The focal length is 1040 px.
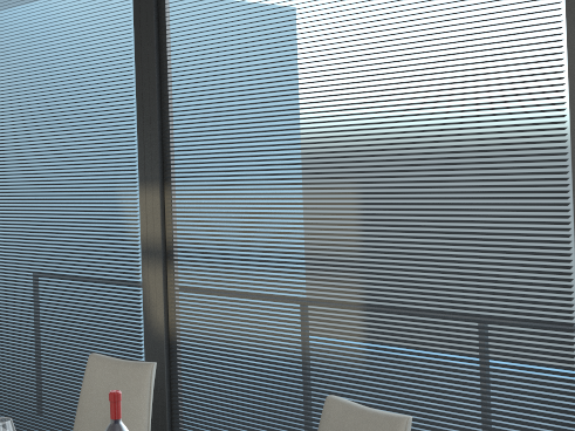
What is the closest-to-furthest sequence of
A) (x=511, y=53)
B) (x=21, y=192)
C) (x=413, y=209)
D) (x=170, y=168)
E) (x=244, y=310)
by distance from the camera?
1. (x=511, y=53)
2. (x=413, y=209)
3. (x=244, y=310)
4. (x=170, y=168)
5. (x=21, y=192)

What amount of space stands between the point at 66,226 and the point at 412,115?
6.99 feet

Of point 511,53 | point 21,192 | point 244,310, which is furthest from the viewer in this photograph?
point 21,192

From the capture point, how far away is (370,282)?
3660mm

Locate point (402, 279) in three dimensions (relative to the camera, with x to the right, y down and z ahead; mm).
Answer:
(384, 213, 3565)

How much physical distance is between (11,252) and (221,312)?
5.38 ft

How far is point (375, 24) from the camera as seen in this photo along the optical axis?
3.60m

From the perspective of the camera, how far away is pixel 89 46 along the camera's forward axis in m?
4.78

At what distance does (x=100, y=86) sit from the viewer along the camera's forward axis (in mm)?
4739

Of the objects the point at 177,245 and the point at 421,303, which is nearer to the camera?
the point at 421,303

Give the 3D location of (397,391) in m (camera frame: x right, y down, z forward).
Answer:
(0.37, 0.60, 3.63)

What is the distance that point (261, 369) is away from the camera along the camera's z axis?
4068 mm

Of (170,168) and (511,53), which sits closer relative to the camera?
(511,53)

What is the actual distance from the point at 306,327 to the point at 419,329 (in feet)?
1.66

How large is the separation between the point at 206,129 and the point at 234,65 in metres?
0.31

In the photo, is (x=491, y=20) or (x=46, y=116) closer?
(x=491, y=20)

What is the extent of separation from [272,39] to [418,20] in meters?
0.69

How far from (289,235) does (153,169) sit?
83 cm

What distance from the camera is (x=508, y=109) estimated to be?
3.26 meters

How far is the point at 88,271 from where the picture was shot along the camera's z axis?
16.0 feet

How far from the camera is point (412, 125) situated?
3.49m

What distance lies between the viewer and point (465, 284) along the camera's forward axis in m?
3.39

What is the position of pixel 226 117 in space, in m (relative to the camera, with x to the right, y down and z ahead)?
(-0.25, -0.39, 4.16)
